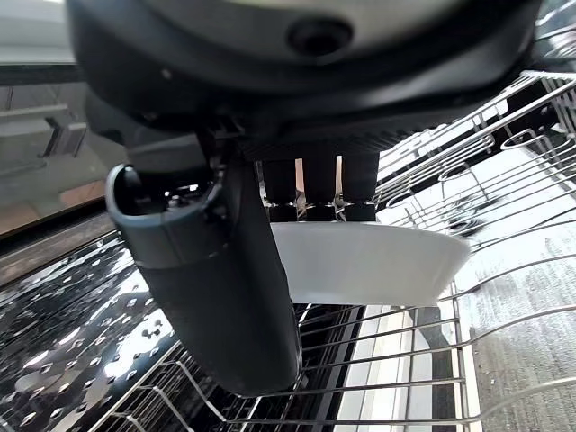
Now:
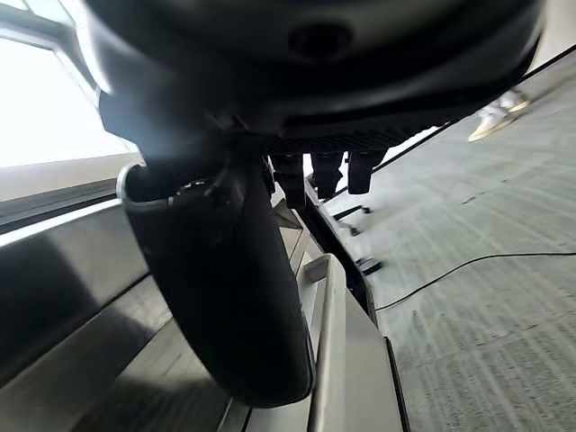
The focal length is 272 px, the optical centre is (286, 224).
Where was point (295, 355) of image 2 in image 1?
on the gripper
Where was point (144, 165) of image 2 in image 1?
on the gripper
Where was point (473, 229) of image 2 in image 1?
out of view
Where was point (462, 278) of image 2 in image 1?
out of view
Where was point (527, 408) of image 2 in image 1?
out of view
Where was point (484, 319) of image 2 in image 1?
out of view
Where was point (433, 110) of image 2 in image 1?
on the gripper
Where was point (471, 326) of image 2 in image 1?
out of view
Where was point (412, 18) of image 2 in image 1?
on the gripper
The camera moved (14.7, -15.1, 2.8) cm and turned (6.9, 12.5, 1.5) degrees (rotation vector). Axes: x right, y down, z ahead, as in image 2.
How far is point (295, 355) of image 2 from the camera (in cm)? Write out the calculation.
In image 1: it moves with the camera, so can't triangulate
Depth by eye ≈ 8.6 cm
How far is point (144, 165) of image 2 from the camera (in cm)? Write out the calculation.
In image 1: it moves with the camera, so can't triangulate
Depth by eye ≈ 6.6 cm
